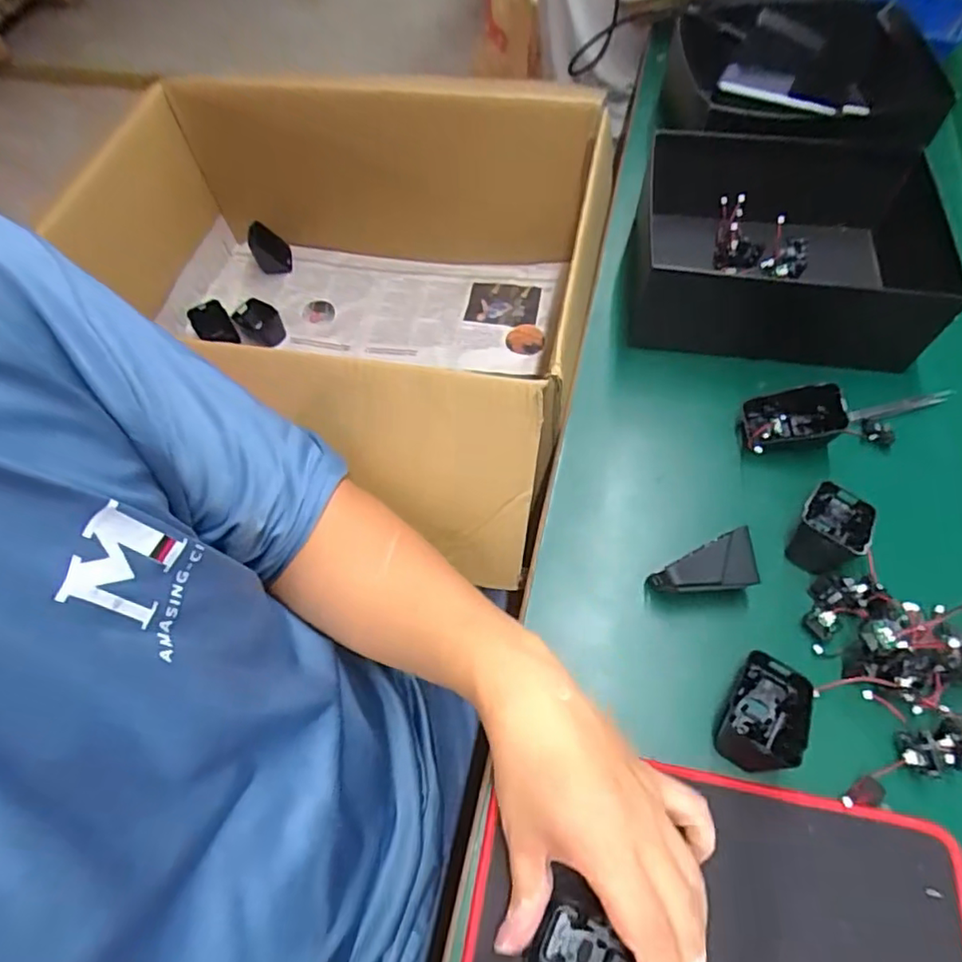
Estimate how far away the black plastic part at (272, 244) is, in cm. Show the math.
Edges: (254, 221), (284, 274)
True span ≈ 8.0 cm
Apparent span = sqrt((284 - 254)^2 + (274 - 221)^2) = 61 px
Focal length ≈ 590 px
Distance = focal length * true span / apparent span = 590 * 8.0 / 61 = 77.4 cm
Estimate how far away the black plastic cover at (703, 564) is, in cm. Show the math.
Edges: (649, 589), (753, 547)
True span ≈ 7.7 cm
Apparent span = sqrt((753 - 649)^2 + (589 - 547)^2) = 112 px
Distance = focal length * true span / apparent span = 590 * 7.7 / 112 = 40.6 cm
